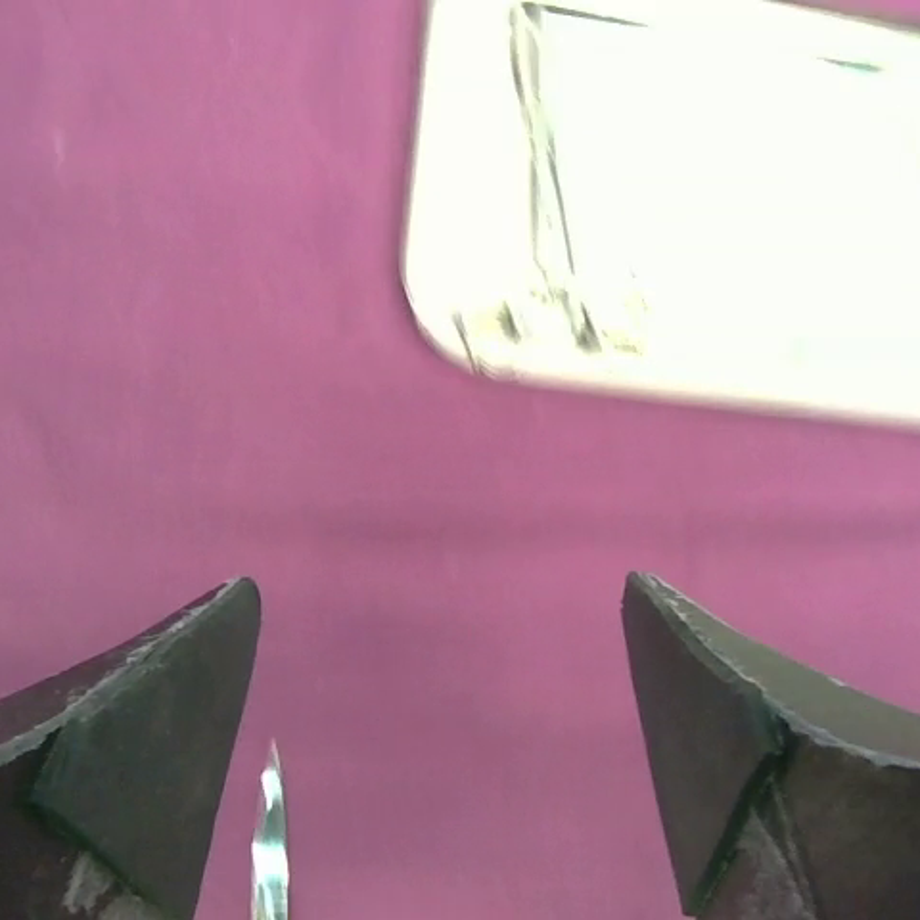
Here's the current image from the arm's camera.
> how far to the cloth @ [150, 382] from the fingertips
approximately 152 mm
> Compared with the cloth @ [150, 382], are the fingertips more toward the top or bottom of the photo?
bottom
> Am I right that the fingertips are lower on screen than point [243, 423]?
yes
